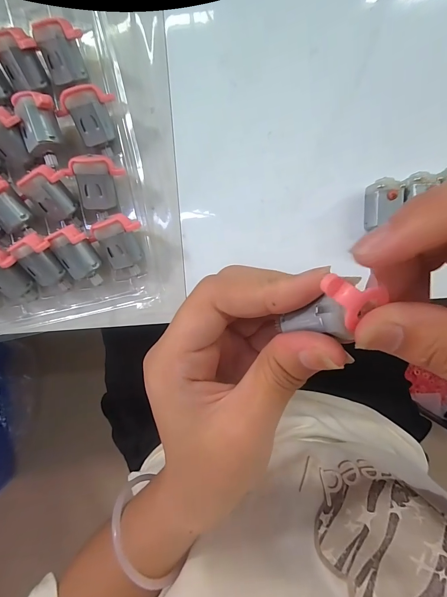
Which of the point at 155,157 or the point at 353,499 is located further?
the point at 353,499

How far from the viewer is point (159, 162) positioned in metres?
0.183

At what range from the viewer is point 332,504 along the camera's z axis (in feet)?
0.717

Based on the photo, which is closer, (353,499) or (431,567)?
(431,567)

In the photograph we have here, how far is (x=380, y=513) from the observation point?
0.200 metres

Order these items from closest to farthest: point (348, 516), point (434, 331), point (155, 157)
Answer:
point (434, 331) < point (155, 157) < point (348, 516)

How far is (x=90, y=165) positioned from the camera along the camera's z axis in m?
0.161

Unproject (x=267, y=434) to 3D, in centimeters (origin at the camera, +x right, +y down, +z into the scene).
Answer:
(1.7, 5.2, 11.7)

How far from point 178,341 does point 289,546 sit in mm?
179

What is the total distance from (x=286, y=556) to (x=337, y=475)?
72mm

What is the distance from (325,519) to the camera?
0.209 meters

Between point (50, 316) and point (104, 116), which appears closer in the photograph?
point (104, 116)

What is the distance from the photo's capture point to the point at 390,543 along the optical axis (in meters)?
0.183

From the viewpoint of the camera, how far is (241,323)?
0.465 feet

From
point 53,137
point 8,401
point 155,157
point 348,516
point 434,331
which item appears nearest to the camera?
point 434,331

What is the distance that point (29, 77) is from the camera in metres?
0.166

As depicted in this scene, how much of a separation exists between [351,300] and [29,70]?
0.671 feet

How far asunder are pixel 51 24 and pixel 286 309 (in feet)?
0.611

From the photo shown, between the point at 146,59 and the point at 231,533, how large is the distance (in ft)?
1.000

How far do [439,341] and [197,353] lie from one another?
0.258 ft

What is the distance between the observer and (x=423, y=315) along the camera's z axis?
9.2 cm

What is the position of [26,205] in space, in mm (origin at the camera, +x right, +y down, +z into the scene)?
(-112, -53, 171)

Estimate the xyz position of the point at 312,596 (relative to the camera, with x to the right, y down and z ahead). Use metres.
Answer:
(0.049, 0.166, 0.169)
